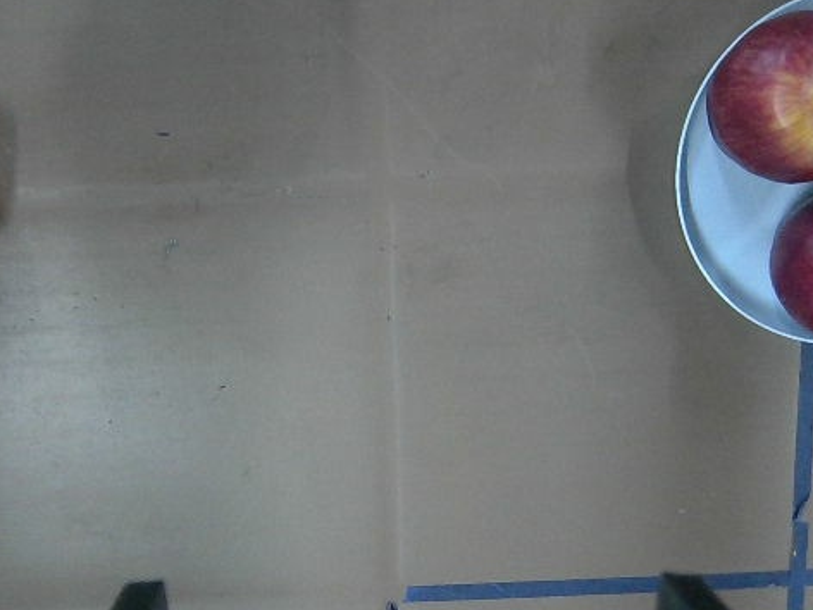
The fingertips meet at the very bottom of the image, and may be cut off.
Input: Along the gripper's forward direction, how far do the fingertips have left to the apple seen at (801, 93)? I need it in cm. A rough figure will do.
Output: ~21 centimeters.
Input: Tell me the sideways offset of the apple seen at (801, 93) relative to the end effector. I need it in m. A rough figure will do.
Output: Right by 0.19 meters.
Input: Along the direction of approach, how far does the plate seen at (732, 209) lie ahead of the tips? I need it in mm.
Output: ~278 millimeters.
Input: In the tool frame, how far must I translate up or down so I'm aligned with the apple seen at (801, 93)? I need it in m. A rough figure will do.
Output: Up by 0.13 meters.
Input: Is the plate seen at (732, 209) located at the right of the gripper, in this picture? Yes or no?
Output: Yes.
